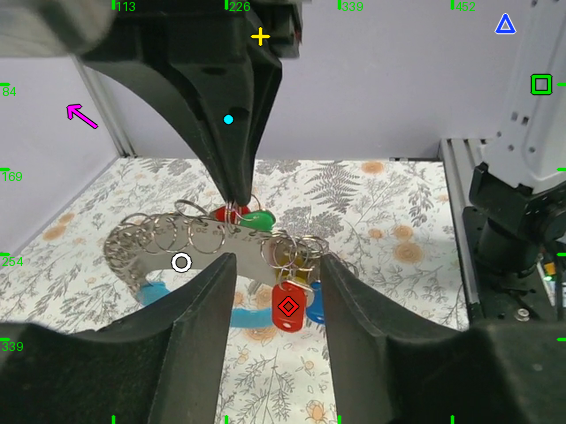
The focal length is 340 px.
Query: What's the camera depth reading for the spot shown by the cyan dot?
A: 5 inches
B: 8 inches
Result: A
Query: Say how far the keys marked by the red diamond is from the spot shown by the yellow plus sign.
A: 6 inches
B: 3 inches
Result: A
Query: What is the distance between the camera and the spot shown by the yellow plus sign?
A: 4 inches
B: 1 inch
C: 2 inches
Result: A
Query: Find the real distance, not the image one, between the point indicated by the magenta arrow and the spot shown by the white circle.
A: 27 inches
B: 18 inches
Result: A
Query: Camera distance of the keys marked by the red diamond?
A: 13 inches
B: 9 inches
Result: B
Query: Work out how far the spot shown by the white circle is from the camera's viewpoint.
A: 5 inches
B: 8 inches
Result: B
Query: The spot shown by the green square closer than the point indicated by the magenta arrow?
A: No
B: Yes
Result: B
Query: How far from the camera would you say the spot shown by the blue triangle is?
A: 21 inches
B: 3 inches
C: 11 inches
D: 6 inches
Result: A
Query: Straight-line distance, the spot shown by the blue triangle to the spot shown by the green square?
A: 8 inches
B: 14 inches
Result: B
